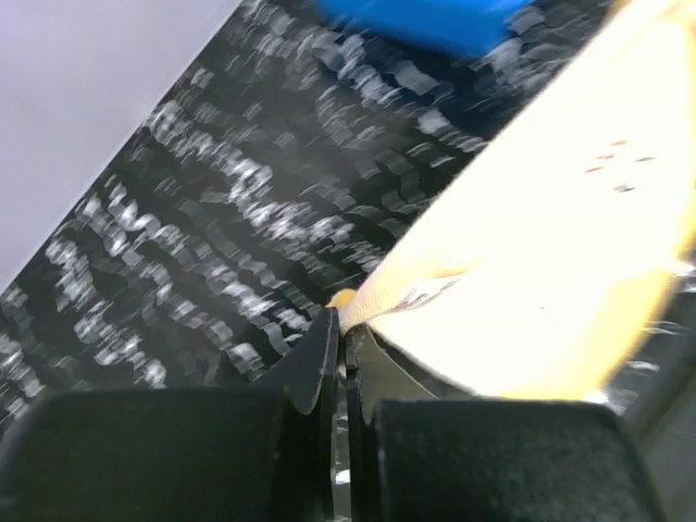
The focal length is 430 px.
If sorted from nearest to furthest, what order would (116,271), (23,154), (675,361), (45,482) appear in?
(45,482) → (675,361) → (23,154) → (116,271)

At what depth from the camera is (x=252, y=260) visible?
1.771ft

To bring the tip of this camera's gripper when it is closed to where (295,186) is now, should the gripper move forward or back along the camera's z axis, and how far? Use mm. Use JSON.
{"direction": "forward", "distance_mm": 397}

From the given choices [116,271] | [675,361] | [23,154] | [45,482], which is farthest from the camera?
[116,271]

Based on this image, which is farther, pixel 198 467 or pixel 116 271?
pixel 116 271

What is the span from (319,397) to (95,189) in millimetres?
649

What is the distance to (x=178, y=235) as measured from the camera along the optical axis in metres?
0.564

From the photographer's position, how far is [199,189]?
22.42 inches

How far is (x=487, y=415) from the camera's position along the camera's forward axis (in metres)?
0.033

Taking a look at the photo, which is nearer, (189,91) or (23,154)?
(23,154)

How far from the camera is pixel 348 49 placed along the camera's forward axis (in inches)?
22.26

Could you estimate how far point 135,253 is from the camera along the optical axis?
57.0 cm

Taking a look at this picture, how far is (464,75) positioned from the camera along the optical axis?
20.93 inches

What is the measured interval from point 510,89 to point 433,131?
0.106 m

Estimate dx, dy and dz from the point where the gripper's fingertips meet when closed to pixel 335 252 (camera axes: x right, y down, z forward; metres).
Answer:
(-0.015, -0.034, 0.374)

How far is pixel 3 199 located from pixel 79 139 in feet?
0.379

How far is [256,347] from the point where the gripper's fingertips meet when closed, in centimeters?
39.7

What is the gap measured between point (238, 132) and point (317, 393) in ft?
1.831

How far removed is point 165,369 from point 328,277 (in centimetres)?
24.0

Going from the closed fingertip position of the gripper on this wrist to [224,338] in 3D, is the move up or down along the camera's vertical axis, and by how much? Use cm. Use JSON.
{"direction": "down", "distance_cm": 7.3}

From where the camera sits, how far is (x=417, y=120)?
0.533m

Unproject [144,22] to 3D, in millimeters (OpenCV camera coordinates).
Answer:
(-254, -300, 518)

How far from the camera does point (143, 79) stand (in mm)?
566

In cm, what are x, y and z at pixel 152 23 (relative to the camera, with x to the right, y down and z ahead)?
(-24.8, -30.4, 52.8)

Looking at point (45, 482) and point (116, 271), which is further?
point (116, 271)

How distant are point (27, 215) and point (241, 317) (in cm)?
32.1

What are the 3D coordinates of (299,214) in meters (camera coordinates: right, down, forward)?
(-0.063, -0.064, 0.539)
